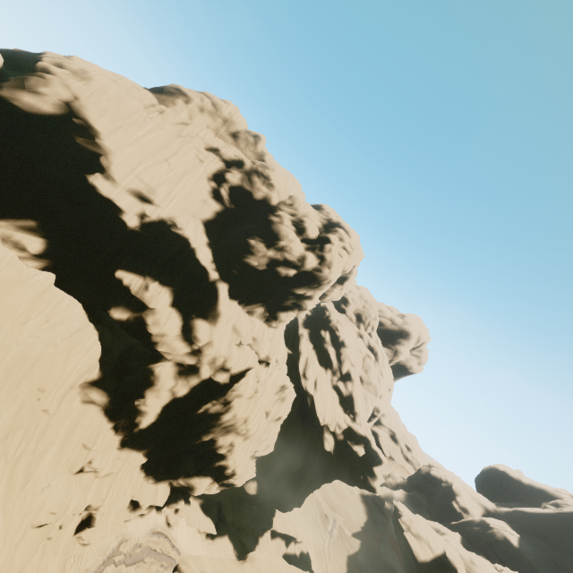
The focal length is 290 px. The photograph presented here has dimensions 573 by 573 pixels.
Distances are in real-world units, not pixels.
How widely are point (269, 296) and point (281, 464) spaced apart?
24.6 m

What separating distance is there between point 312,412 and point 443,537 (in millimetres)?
35930

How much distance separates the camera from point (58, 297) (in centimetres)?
2103

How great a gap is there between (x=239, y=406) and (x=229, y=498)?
21.9 metres

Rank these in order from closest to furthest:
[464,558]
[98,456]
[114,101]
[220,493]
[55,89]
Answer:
[98,456], [55,89], [114,101], [220,493], [464,558]

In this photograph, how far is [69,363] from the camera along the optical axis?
20281mm

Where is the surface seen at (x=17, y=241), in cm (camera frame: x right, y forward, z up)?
(-2169, 2309, 364)

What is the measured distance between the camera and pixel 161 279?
89.6ft

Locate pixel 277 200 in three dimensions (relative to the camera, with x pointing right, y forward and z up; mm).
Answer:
(-1078, 36312, 10837)

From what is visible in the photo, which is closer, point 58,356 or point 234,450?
point 58,356

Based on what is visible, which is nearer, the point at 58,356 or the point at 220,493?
the point at 58,356

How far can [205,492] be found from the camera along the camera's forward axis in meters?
29.6

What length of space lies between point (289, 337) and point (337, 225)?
956 inches

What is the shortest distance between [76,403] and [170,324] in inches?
346

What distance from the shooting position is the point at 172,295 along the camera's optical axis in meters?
27.4

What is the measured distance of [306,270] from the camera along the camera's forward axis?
32719 mm

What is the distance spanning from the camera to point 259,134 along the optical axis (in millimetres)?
40469

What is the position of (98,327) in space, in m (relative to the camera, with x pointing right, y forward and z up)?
(-16.47, 25.03, -3.56)

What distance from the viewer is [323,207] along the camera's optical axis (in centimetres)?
4216

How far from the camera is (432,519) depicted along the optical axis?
2795 inches

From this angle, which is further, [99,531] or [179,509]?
[179,509]

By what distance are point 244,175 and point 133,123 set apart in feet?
41.6

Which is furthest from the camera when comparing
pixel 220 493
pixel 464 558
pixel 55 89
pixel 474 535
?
pixel 474 535
